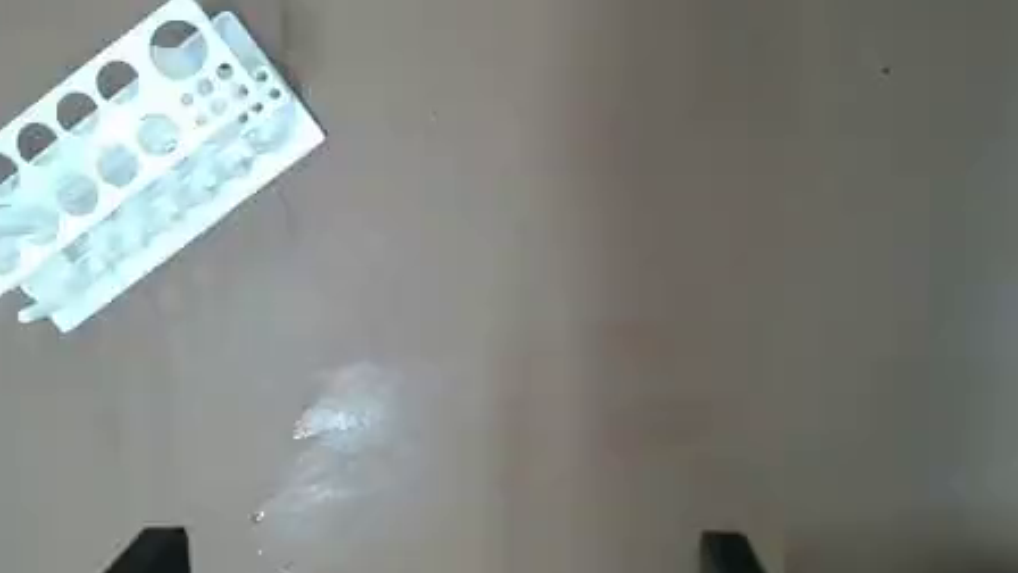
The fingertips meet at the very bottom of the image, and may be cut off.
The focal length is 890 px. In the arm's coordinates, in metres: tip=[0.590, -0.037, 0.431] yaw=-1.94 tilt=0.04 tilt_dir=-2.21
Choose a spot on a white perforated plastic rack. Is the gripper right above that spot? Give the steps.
White perforated plastic rack: pixel (178, 121)
Going straight down, the gripper lands at: (472, 248)
Offset right in the picture ≈ -0.156 m
Offset up in the picture ≈ 0.082 m
Picture right, in the arm's axes = (cos(yaw), sin(yaw)) = (cos(-1.94), sin(-1.94)) = (-0.361, -0.933)
Picture up, in the arm's axes = (-sin(yaw), cos(yaw)) = (0.933, -0.361)
Move = offset right * picture right + offset up * picture up = -0.156 * (-0.361, -0.933) + 0.082 * (0.933, -0.361) = (0.133, 0.116) m
New position = tip + move = (0.590, -0.037) + (0.133, 0.116) = (0.723, 0.079) m
Length of the move = sqrt(0.133^2 + 0.116^2) = 0.176 m
Lined up (within 0.02 m)? 0.176 >= 0.02, so no
